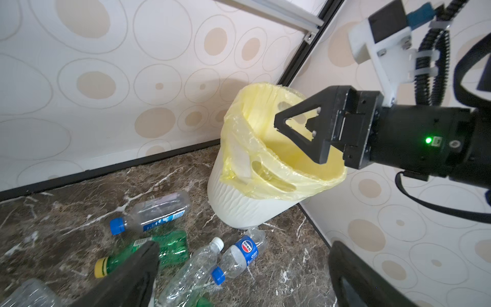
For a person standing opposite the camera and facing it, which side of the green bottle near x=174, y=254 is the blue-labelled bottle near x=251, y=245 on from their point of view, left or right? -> Left
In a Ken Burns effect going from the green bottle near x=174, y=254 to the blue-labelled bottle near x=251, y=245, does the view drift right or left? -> Right
